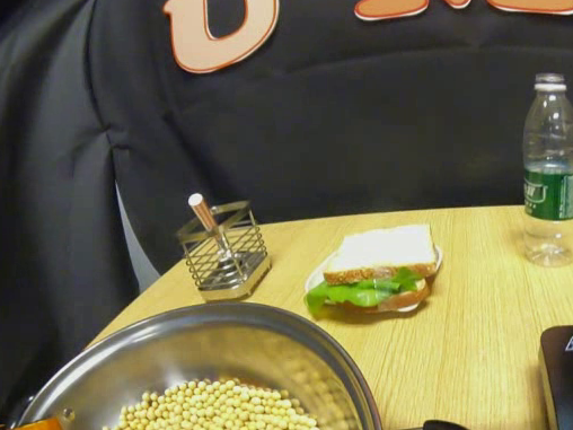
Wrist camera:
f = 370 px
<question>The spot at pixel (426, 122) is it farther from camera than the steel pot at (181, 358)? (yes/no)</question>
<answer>yes</answer>
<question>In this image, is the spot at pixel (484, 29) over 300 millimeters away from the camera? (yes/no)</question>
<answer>yes</answer>
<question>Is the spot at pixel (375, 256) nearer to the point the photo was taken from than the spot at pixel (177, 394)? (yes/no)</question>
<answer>no</answer>
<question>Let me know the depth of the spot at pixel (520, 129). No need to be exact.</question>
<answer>approx. 468 millimeters</answer>
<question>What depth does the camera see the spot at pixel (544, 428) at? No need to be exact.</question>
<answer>approx. 138 millimeters</answer>
